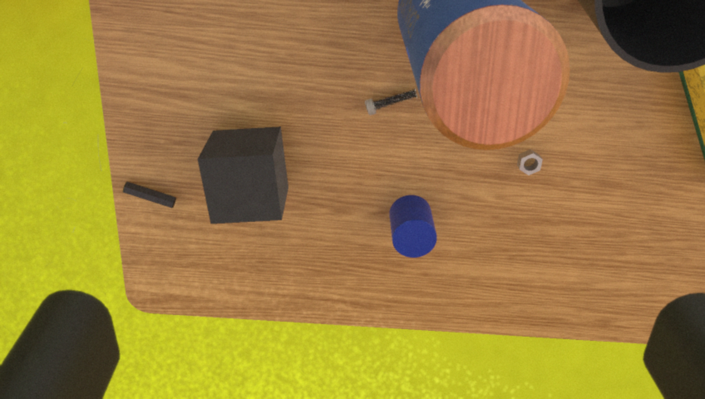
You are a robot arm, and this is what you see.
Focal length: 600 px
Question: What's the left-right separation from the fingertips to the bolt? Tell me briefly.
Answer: The side offset from the fingertips to the bolt works out to 1.8 centimetres right.

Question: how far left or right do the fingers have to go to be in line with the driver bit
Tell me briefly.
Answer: The off-center distance of the driver bit from the gripper centerline is 13.0 centimetres left.

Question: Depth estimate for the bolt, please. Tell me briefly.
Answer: The bolt lies at roughly 34.6 centimetres from the camera.

